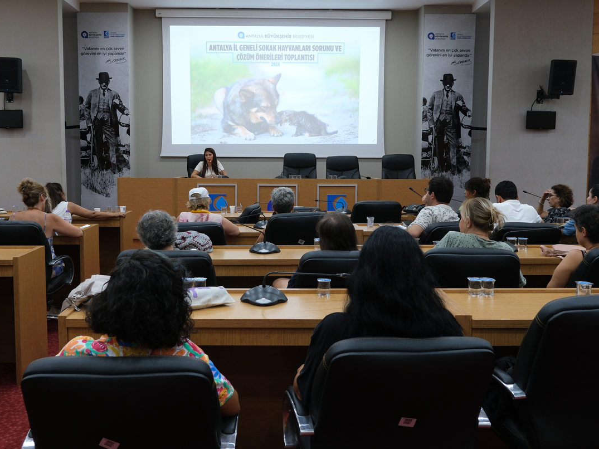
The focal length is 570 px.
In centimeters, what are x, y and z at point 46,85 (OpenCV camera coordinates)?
(-337, -185, 746)

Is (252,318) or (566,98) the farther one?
(566,98)

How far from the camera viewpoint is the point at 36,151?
7.54 metres

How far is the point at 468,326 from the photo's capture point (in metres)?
1.87

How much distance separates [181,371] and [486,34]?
874 cm

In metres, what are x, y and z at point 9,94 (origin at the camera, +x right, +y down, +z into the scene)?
(-3.82, -1.71, 7.38)

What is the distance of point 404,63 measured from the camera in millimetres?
8928

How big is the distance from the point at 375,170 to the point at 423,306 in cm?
780

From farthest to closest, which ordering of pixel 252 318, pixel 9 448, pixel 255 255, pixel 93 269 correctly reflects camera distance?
1. pixel 93 269
2. pixel 255 255
3. pixel 9 448
4. pixel 252 318

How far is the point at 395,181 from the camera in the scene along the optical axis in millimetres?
7291

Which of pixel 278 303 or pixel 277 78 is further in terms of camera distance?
pixel 277 78

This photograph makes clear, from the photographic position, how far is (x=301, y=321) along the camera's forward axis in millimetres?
1860

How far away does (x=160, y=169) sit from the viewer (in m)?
8.85

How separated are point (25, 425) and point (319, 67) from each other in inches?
282

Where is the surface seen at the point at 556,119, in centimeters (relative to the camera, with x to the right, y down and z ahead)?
(356, -146, 807)

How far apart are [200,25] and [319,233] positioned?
6710 millimetres

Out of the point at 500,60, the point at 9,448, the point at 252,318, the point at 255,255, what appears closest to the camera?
the point at 252,318

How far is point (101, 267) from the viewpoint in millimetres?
5568

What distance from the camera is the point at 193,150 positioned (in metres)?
8.73

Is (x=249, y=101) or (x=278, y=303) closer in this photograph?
(x=278, y=303)

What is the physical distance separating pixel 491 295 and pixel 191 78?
23.8 feet

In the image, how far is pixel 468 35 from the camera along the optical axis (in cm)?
869

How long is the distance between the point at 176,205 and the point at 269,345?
5388mm
